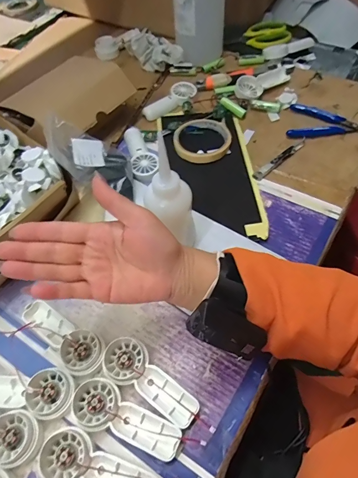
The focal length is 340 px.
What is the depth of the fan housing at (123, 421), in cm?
32.8
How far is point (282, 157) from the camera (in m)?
0.510
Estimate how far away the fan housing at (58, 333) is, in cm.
38.1
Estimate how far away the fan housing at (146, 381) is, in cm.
34.6
